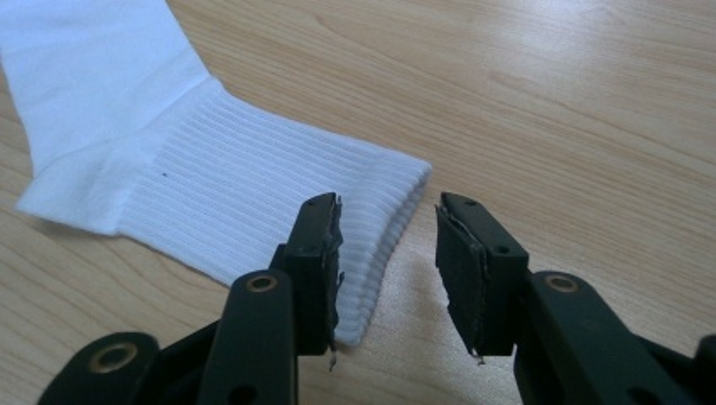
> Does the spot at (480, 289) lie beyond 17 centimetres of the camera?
No
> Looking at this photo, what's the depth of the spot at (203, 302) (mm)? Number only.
129
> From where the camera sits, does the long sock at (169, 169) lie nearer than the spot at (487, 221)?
No
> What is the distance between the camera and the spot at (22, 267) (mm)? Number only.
137
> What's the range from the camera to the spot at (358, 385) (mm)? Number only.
117
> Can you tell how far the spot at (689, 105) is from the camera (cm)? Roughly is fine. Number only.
16
